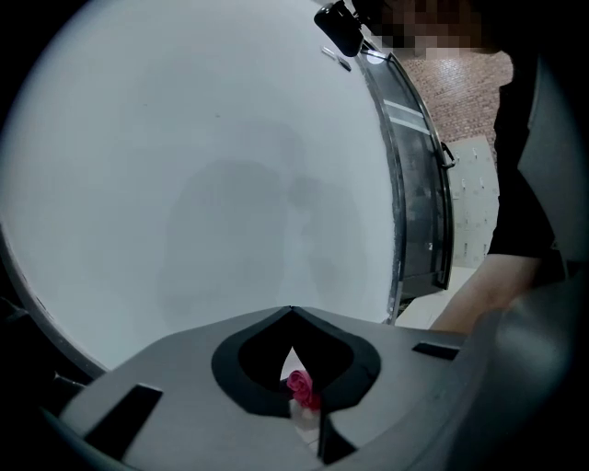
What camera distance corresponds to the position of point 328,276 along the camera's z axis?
0.324 metres

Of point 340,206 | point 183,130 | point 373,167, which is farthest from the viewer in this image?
point 373,167

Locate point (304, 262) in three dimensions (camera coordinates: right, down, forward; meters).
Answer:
(0.022, 0.066, 0.292)

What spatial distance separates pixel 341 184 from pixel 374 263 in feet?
0.912

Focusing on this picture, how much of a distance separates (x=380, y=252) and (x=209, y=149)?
0.550 meters

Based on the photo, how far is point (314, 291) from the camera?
305 mm

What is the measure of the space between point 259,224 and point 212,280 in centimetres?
12.8

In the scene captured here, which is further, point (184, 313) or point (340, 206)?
point (340, 206)

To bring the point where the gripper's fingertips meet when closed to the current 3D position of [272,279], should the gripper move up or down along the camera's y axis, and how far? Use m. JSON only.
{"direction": "down", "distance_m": 0.039}

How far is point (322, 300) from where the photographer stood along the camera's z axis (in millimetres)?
317

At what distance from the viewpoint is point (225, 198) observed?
218 millimetres

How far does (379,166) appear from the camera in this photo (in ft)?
1.466

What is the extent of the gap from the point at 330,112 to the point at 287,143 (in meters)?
0.225

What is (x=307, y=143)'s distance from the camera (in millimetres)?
296

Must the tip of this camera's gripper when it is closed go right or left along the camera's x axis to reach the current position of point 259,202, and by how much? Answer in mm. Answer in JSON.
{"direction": "left", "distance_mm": 71}

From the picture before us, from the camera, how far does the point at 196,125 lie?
0.186 metres

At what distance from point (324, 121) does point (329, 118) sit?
3.3 centimetres

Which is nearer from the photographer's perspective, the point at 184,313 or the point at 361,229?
the point at 184,313

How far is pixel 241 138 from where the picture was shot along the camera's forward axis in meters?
0.226

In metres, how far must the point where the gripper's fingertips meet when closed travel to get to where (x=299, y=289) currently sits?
0.191

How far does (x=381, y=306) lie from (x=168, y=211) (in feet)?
2.263

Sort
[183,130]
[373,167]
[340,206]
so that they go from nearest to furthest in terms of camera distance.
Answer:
[183,130], [340,206], [373,167]

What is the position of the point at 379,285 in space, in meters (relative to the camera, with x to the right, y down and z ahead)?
(0.311, 0.196, 0.440)

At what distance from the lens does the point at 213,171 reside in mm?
207

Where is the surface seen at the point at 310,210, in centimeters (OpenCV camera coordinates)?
(3.7, -4.7, 29.9)

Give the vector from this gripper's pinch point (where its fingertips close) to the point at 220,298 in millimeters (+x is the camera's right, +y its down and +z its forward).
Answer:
(-137, 64, 105)

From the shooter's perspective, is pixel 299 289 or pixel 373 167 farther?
pixel 373 167
